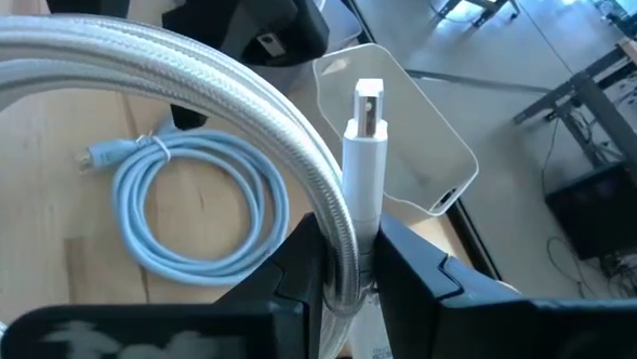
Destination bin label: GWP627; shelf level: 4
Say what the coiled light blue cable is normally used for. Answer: It is normally used to connect devices to a wired network.
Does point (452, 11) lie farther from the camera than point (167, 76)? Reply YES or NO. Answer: YES
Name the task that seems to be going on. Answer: Handling or sorting cables
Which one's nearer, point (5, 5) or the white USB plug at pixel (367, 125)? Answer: the white USB plug at pixel (367, 125)
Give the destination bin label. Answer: GWP627
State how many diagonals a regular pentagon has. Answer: A regular pentagon has five diagonals.
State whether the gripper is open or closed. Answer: Closed around a cable
